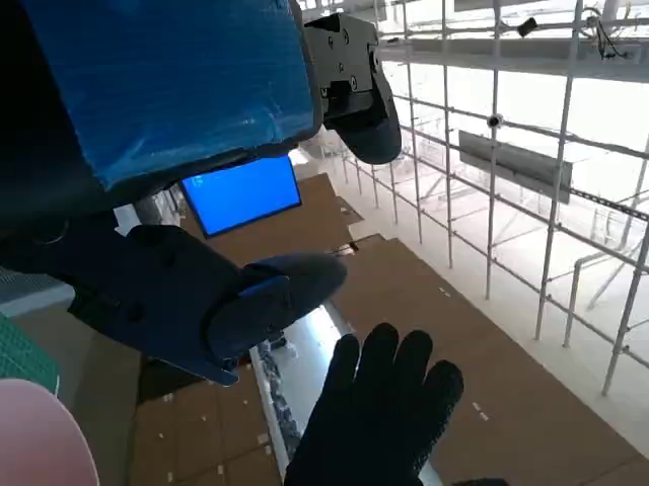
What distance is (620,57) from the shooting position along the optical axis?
2.008 m

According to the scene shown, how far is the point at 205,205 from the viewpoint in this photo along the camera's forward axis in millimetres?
1429

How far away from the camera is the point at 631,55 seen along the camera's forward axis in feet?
6.431

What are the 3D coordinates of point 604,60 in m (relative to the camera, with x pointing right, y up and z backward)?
(1.490, 0.983, -2.084)

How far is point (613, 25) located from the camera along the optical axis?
202.9 centimetres

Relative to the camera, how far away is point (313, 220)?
13.610 feet

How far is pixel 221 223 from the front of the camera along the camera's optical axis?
147.4cm

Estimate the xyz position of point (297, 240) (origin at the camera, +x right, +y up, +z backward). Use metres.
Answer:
(-0.264, 0.054, -4.107)

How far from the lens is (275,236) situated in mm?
4002

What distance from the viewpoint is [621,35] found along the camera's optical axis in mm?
2001

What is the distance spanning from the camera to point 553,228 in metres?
2.946
